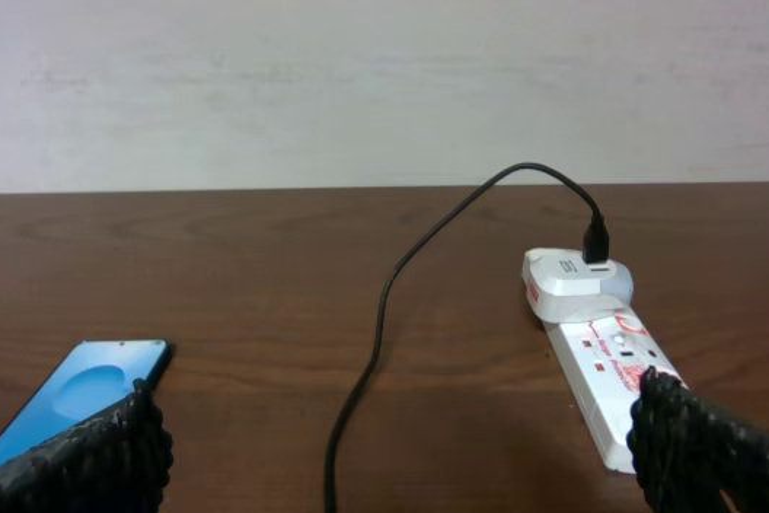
The gripper needs to line up with the charger seen at x=380, y=321; what side-to-side move does that take?
Answer:
left 0.8 cm
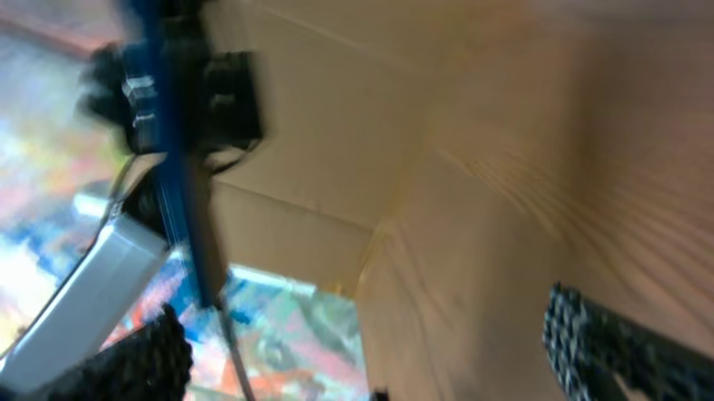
The gripper needs to line up with the phone seen at x=179, y=145; what side-to-side move does that take?
[1] right 8.0 cm
[2] left 8.0 cm
Answer:
2
